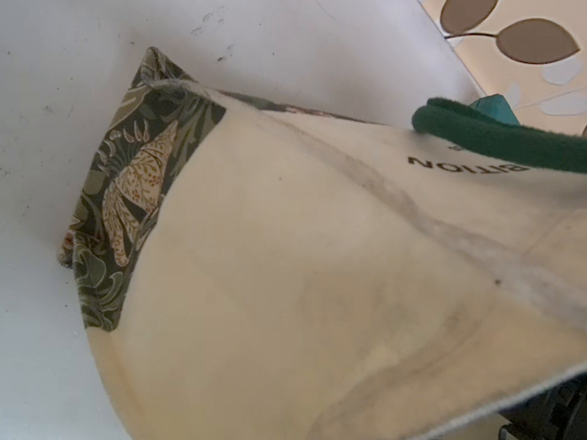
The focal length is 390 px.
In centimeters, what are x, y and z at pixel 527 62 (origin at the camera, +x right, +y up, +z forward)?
(35.4, 22.1, 60.1)

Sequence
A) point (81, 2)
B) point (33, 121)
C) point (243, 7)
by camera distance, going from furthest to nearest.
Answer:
point (243, 7), point (81, 2), point (33, 121)

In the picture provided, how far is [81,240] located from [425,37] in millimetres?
483

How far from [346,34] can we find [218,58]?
0.558 ft

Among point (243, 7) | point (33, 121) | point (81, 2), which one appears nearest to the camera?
point (33, 121)

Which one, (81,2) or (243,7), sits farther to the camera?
(243,7)

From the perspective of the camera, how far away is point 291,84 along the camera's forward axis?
14.10 inches

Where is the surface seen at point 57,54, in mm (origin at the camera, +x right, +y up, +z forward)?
(-139, 90, 238)

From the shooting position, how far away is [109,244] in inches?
8.48

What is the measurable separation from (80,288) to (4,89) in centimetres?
10.9

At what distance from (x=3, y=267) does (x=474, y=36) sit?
62.9 cm

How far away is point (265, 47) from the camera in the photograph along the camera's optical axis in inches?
13.56

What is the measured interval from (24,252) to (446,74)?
53.4cm

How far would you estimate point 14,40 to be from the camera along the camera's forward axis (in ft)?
0.739

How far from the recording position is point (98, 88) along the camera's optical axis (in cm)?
25.0

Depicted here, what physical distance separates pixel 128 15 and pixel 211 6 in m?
0.070

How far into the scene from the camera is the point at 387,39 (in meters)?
0.468

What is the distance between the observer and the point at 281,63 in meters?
0.354

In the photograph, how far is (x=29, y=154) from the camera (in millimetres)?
220

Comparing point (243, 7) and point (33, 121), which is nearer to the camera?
point (33, 121)

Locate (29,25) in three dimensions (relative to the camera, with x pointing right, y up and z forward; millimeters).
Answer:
(-150, 103, 232)

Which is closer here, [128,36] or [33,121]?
[33,121]

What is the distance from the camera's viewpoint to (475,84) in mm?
614
